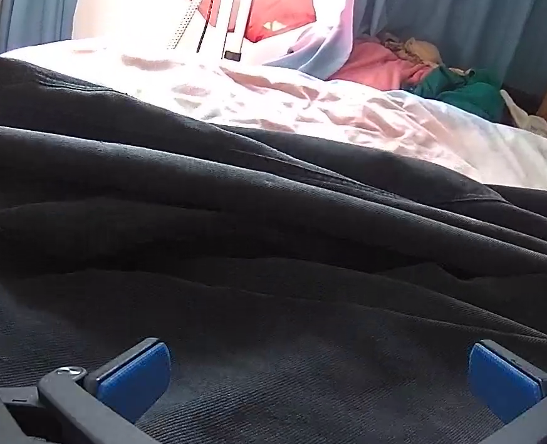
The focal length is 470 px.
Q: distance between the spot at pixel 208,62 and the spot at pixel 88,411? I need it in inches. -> 22.6 in.
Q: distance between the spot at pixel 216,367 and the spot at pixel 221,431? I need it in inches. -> 1.4 in.
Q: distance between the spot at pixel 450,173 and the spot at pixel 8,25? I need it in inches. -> 67.7 in.
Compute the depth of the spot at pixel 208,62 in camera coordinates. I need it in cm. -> 59.6 cm.
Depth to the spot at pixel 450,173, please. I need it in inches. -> 17.3 in.
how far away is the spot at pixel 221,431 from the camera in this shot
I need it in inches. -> 6.7 in.
